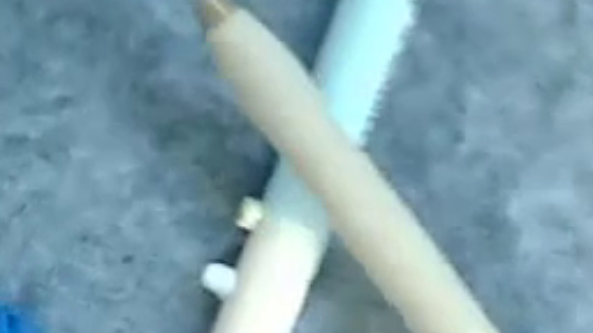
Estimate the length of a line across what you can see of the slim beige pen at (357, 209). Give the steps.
Actual span ≈ 1.2 cm
Edge pixels: (331, 229), (390, 184)
Span in pixels = √((390 − 331)² + (229 − 184)²) = 74 px
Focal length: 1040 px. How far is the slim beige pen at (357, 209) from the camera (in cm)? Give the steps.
Distance from the camera = focal length × actual span / span in pixels = 1040 × 1.2 / 74 = 16.9 cm
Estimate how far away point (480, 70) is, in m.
0.18
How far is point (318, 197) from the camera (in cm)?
16.9
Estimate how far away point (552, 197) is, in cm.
18.5
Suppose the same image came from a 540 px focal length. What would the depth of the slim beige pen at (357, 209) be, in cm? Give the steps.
Distance from the camera = focal length × actual span / span in pixels = 540 × 1.2 / 74 = 8.8 cm
